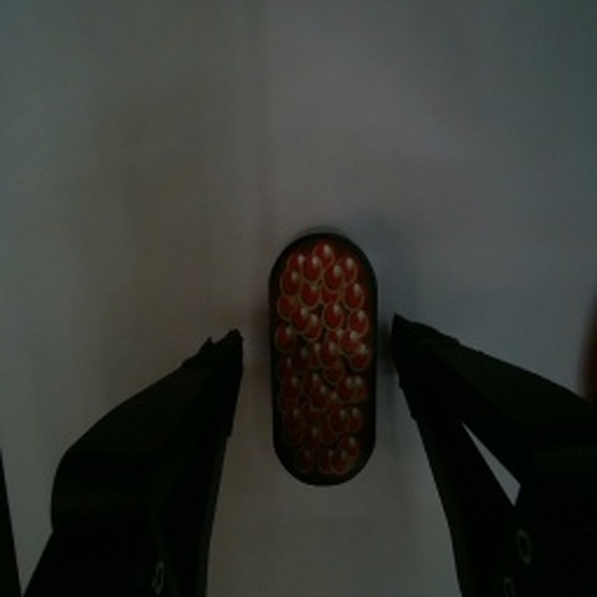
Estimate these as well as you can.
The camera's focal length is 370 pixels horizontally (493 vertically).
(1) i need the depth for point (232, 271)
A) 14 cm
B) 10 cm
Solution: A
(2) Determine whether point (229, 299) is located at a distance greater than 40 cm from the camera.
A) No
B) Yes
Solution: A
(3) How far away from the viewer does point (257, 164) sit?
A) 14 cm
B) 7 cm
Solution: A
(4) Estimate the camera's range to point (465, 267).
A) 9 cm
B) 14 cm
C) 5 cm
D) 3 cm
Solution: B
